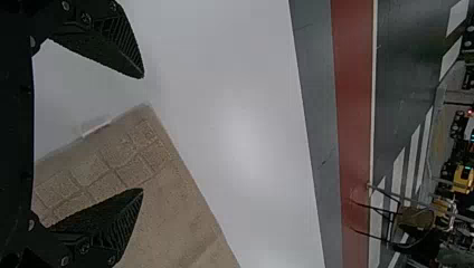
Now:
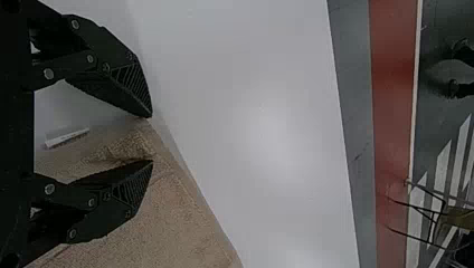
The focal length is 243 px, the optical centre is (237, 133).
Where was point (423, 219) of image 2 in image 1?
[382, 219]
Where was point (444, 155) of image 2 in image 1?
[399, 161]
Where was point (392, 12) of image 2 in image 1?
[352, 32]
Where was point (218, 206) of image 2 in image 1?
[207, 189]
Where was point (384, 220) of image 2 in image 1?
[348, 222]
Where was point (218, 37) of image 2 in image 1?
[210, 57]
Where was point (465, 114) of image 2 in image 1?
[416, 124]
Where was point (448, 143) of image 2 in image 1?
[402, 150]
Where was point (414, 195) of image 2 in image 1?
[374, 198]
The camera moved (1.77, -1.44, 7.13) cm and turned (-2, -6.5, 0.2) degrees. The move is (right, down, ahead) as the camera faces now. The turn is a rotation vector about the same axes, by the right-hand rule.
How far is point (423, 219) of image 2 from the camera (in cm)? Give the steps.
Same point in image 1: (382, 219)
Lens distortion: small
With the camera's turn undone = (382, 219) rotated by (2, 6.5, -0.2) degrees = (420, 215)
Parallax in y = 215 - 219 = -4 px, too small to triangulate
Depth ≈ 389.2 cm
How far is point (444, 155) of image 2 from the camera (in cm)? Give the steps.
Same point in image 1: (399, 161)
Lens distortion: small
With the camera's turn undone = (399, 161) rotated by (2, 6.5, -0.2) degrees = (442, 154)
Parallax in x = 442 - 444 = -2 px, too small to triangulate
Depth ≈ 389.6 cm
